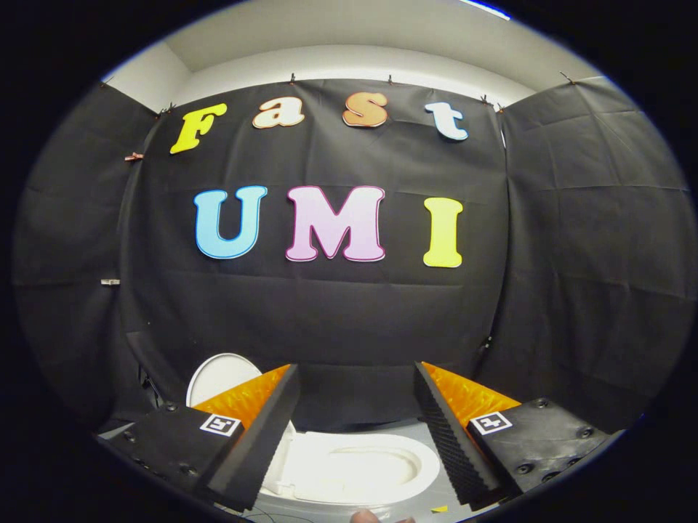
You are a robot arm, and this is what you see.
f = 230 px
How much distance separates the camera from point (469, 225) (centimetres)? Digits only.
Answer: 83.8
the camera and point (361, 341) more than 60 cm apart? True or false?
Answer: true
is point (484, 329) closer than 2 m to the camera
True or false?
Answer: true
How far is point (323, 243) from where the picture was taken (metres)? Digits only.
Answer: 0.826
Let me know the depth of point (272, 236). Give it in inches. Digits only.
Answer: 32.5
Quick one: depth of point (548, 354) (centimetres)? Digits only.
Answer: 61.2
